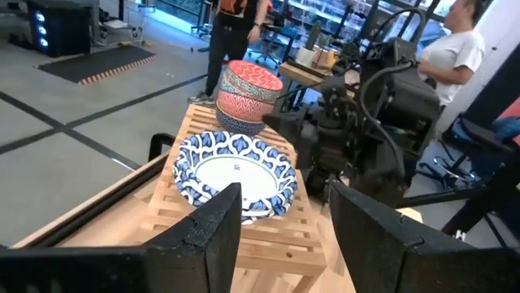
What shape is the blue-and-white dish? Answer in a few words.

Round, with a wavy rim

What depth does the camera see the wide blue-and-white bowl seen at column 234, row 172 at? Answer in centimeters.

Roughly 44.7 cm

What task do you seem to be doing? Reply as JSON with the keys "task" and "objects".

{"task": "handling or stacking dishes", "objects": ["blue-and-white dish", "stacked patterned bowls"]}

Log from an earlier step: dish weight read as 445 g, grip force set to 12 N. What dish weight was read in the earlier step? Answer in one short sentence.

The dish weight was read as 445 g.

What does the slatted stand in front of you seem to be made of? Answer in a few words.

Light-coloured wood

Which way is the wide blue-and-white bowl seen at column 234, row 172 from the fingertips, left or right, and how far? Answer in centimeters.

Left: 6.0 cm

